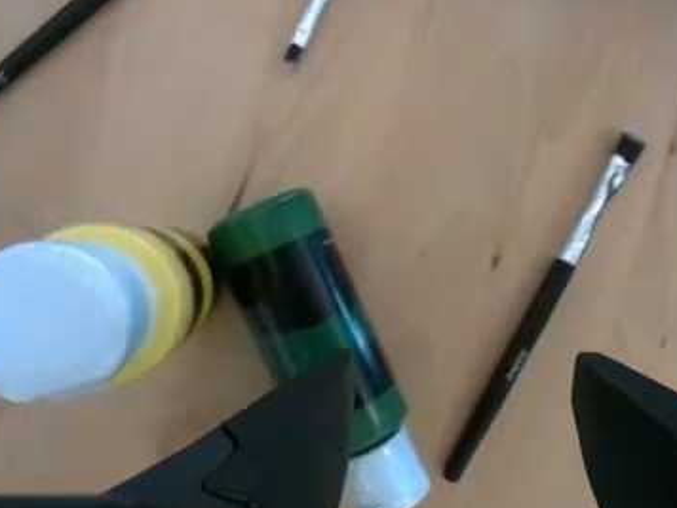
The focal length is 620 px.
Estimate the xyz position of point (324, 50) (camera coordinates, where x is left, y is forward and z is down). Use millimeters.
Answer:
(4, 202, -65)

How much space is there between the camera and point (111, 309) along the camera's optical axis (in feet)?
0.349

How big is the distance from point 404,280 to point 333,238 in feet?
0.110

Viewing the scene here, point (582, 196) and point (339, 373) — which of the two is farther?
point (582, 196)

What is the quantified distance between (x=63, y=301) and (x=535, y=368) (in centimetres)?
15.6

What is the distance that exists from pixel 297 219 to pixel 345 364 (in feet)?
0.268

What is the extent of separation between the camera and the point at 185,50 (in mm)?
200

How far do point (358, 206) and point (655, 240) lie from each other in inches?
4.18

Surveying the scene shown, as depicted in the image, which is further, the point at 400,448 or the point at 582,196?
the point at 582,196

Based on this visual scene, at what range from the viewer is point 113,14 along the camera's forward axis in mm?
199

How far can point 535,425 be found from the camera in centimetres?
20.9

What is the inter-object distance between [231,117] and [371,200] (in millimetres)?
52

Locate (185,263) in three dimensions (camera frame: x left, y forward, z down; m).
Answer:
(0.035, 0.147, 0.002)

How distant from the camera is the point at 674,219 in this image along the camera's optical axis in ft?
0.683

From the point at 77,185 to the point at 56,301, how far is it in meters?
0.106

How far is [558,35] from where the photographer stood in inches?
8.04

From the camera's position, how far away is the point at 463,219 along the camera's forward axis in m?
0.205

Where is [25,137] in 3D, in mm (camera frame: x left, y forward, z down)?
(95, 200, -35)

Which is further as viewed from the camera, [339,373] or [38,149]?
[38,149]

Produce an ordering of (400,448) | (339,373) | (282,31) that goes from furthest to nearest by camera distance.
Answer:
(282,31) → (400,448) → (339,373)

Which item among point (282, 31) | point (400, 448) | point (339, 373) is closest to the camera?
point (339, 373)

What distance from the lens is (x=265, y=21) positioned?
0.201 metres

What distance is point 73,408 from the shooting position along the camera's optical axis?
0.666 ft
